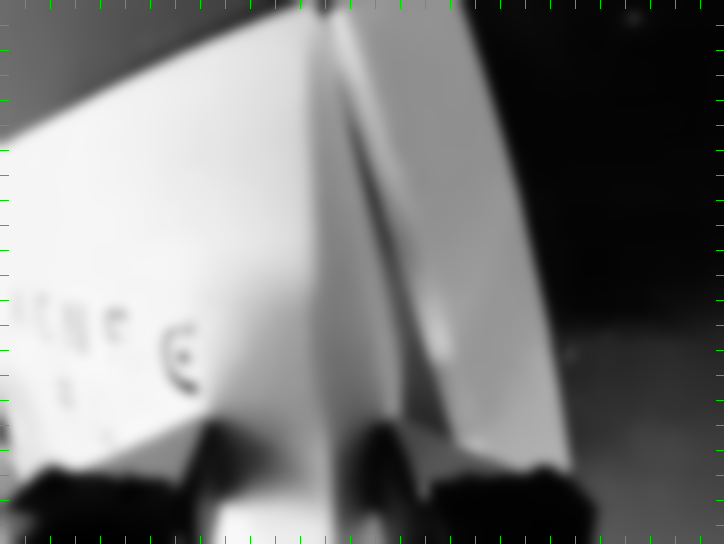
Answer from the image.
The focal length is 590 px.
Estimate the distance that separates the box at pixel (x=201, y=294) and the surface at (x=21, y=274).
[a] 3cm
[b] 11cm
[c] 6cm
b
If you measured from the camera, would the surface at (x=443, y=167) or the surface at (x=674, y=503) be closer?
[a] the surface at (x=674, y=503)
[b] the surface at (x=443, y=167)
b
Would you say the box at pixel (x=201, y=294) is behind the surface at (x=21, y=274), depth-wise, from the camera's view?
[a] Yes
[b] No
b
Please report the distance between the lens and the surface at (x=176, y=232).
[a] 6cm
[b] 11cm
b
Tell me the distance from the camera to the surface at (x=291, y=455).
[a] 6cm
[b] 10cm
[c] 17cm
b
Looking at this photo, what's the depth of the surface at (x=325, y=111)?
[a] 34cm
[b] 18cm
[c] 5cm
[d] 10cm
d
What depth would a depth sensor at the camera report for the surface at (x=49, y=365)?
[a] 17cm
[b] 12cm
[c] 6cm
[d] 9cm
a
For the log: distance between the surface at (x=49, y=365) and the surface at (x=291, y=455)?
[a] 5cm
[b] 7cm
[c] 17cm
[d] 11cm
d
